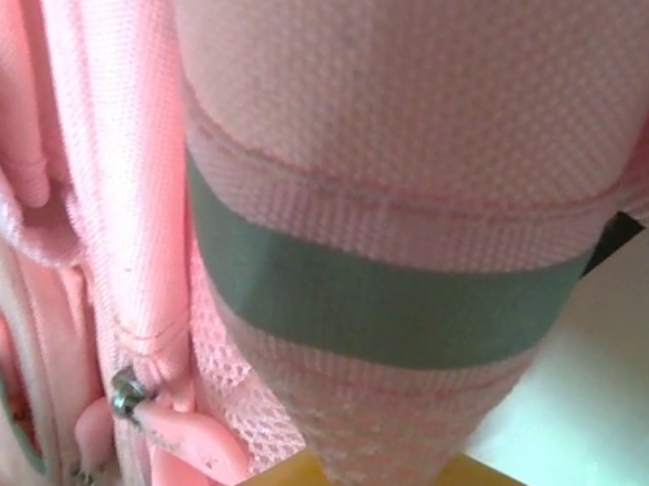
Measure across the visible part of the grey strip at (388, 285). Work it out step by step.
Physical span ≈ 3.5 cm
Edges: (199, 241), (550, 324)
Span in the image = sqrt((550 - 199)^2 + (324 - 241)^2) = 361 px
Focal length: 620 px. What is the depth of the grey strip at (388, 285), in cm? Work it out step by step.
Distance from the camera = focal length * physical span / span in the image = 620 * 3.5 / 361 = 6.0 cm
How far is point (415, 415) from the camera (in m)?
0.059
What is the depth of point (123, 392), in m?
0.119
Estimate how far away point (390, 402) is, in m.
0.059
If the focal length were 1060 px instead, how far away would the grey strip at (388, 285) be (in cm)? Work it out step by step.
Distance from the camera = focal length * physical span / span in the image = 1060 * 3.5 / 361 = 10.3 cm
